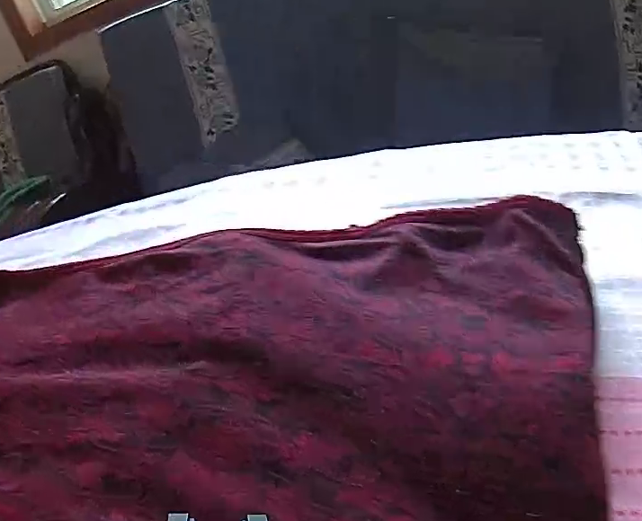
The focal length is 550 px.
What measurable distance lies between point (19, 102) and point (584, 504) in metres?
1.741

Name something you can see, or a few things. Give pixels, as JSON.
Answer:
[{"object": "garment", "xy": [255, 400]}]

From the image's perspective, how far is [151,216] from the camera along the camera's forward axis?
0.523 metres

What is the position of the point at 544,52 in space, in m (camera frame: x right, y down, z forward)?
(0.462, -0.438, 1.016)

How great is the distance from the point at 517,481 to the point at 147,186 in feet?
4.652

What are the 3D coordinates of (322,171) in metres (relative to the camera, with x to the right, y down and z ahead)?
(0.003, -0.083, 0.512)

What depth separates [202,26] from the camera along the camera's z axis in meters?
1.268

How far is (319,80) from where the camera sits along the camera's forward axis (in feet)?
4.044

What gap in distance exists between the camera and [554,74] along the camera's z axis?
1.063 meters

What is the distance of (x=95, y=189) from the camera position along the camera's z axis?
1.314 metres

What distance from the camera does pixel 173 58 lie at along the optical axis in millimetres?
1316

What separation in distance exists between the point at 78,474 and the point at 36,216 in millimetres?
1077

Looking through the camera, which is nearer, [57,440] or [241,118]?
[57,440]

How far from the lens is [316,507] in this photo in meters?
0.160

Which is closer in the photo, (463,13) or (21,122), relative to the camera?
(463,13)

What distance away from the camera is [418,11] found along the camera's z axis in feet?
3.623

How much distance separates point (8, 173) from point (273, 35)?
0.938 meters

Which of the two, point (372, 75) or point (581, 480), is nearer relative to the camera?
point (581, 480)
